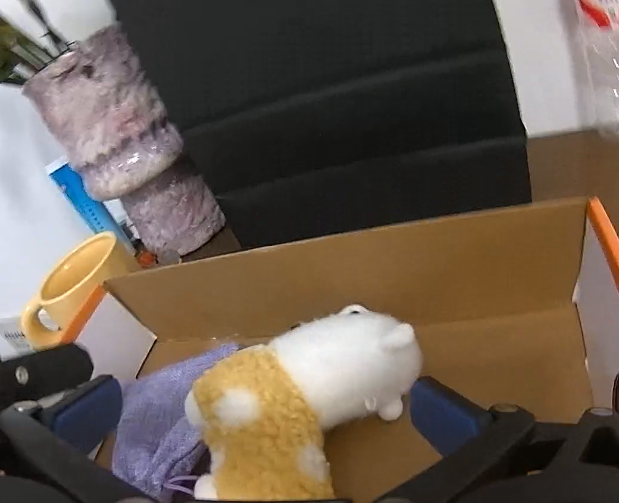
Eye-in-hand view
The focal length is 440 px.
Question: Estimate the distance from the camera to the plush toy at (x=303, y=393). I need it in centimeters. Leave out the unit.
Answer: 19.6

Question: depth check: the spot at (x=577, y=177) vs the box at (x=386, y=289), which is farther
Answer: spot at (x=577, y=177)

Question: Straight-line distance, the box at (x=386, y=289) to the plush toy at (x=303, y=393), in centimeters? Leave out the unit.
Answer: 8.5

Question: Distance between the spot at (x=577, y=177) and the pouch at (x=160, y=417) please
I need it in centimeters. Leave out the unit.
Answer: 35.9

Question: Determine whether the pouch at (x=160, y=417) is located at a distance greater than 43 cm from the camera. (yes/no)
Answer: No

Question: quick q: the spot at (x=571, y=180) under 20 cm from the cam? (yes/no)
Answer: No

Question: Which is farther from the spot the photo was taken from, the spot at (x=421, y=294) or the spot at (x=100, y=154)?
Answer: spot at (x=100, y=154)

